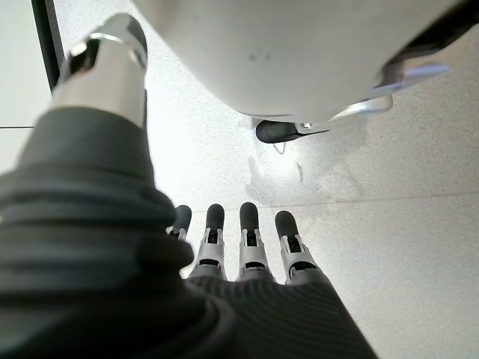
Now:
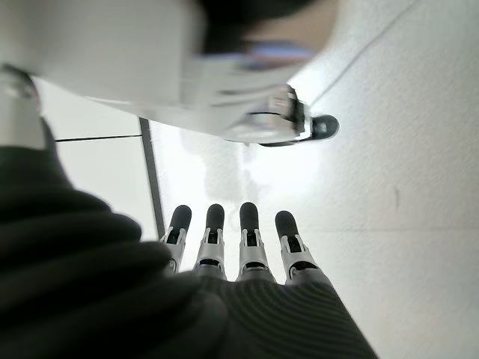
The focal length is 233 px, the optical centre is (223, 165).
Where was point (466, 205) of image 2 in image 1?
[375, 171]
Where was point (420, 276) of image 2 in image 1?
[340, 242]
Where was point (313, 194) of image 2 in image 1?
[235, 169]
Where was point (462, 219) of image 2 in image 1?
[372, 185]
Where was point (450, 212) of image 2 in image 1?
[360, 179]
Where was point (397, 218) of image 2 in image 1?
[312, 187]
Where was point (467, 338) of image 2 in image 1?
[397, 305]
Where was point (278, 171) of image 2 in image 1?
[203, 150]
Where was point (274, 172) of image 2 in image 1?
[199, 151]
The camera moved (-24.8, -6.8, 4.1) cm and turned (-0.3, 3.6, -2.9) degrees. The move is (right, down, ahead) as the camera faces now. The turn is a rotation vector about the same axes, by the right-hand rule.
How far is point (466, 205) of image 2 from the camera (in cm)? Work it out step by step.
In image 1: (375, 171)
Lens distortion: too large to triangulate
Estimated depth ≈ 59.1 cm
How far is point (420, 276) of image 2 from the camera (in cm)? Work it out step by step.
In image 1: (340, 242)
Lens distortion: too large to triangulate
Estimated depth ≈ 63.4 cm
